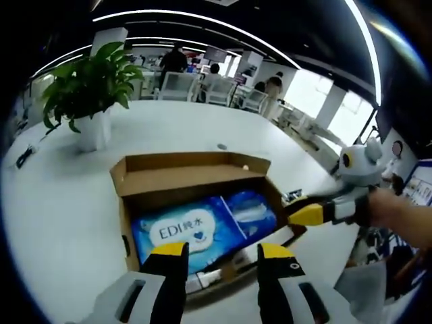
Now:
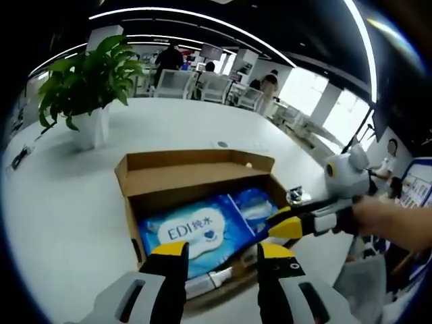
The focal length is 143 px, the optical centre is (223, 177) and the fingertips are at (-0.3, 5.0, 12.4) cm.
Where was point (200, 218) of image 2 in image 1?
[191, 219]
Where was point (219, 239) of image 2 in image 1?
[208, 241]
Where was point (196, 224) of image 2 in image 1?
[187, 224]
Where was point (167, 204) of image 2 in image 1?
[160, 204]
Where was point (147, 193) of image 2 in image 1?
[141, 193]
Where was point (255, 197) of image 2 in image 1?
[249, 199]
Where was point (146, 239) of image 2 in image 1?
[139, 238]
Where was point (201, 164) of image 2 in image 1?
[198, 166]
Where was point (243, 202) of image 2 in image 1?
[235, 204]
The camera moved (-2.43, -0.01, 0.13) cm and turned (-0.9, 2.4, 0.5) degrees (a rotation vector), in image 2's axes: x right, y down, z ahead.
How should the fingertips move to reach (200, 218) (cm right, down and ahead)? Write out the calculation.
In image 1: (191, 219)
Lens distortion: small
Corrected for the turn = (191, 219) rotated by (0.9, -2.4, -0.5) degrees = (185, 217)
Parallax in x = 185 - 200 = -15 px
Pixels from centre = 185 - 223 = -38 px
Depth = (focal length · move right - pixels from centre · move ahead) / parallax = (143 · (-2.43) - (-38) · 0.13) / (-15) = (-347.49 - (-4.94)) / (-15) = -342.55 / (-15) = 22.8 cm
Right of the camera ≈ -3.8 cm
Down from the camera ≈ 6.8 cm
From the fingertips = (right, down, depth) - fingertips = (-3.8, 6.8, 22.8) - (-0.3, 5.0, 12.4) = (-3.5, 1.8, 10.4) cm
Between the fingers? no
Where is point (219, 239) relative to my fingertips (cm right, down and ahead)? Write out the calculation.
In image 1: (208, 241)
Lens distortion: small
Corrected for the turn = (208, 241) rotated by (0.9, -2.4, -0.5) degrees = (203, 239)
Parallax in x = 203 - 219 = -16 px
Pixels from centre = 203 - 223 = -20 px
Depth = (focal length · move right - pixels from centre · move ahead) / parallax = (143 · (-2.43) - (-20) · 0.13) / (-16) = (-347.49 - (-2.6)) / (-16) = -344.89 / (-16) = 21.6 cm
Right of the camera ≈ -0.6 cm
Down from the camera ≈ 10.0 cm
From the fingertips = (right, down, depth) - fingertips = (-0.6, 10.0, 21.6) - (-0.3, 5.0, 12.4) = (-0.3, 5.0, 9.2) cm
Between the fingers? no
